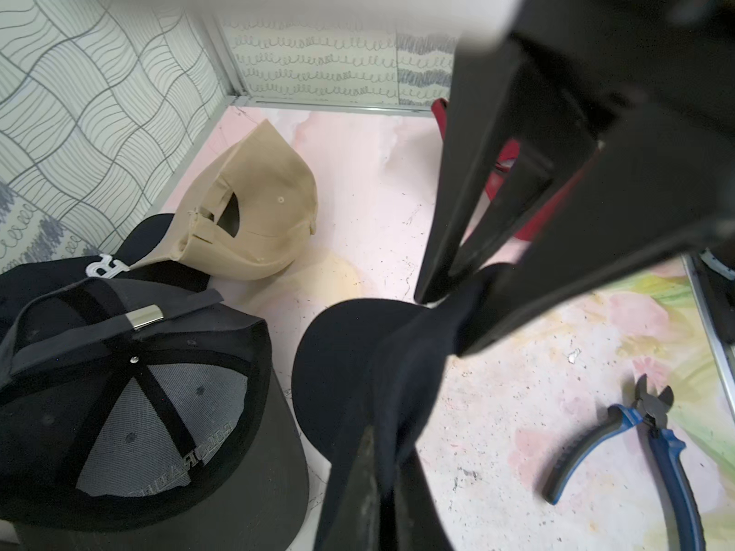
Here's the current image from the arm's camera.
Prompt: How far away from the viewer does pixel <19, 43> sit?
1. 23 centimetres 2. 35 centimetres 3. 10 centimetres 4. 15 centimetres
Response: 2.

Prompt: Calculate the distance from pixel <724, 434> to pixel <19, 43>.
1. 79 centimetres 2. 39 centimetres
Response: 1.

Prompt: Depth reading at pixel <36, 345>?
1. 13 centimetres 2. 22 centimetres 3. 37 centimetres 4. 62 centimetres
Response: 2.

Prompt: Find the depth of pixel <602, 332>.
1. 32 centimetres 2. 15 centimetres
Response: 1.

Prompt: Checking: how far is pixel <192, 199> from my camera right now?
1. 40 centimetres 2. 24 centimetres 3. 66 centimetres
Response: 1.

Prompt: Depth to pixel <724, 434>, please.
1. 26 centimetres 2. 14 centimetres 3. 49 centimetres 4. 8 centimetres
Response: 1.

Prompt: What's the camera depth reading for pixel <159, 227>?
1. 45 centimetres 2. 68 centimetres
Response: 1.

